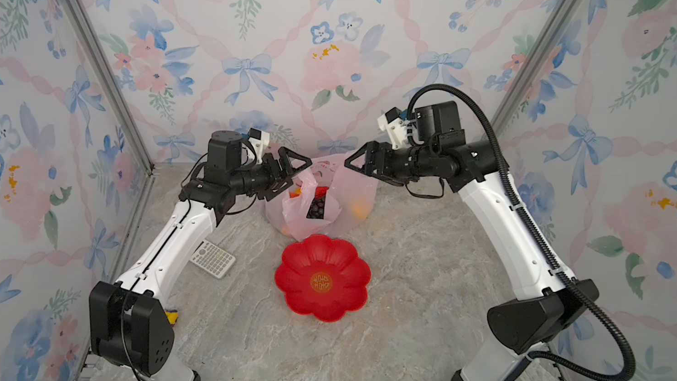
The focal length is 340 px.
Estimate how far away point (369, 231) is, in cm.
107.2
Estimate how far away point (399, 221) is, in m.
1.097
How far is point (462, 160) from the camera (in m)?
0.511
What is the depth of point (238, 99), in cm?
108.1
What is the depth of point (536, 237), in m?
0.471
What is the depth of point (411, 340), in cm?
85.9
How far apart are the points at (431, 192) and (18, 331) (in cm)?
117.2
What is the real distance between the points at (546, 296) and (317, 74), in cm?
80.7
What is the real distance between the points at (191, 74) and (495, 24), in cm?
85.2
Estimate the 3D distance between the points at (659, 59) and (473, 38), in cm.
39.2
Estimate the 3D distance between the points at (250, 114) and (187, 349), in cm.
72.0
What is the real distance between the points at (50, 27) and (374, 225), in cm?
99.3
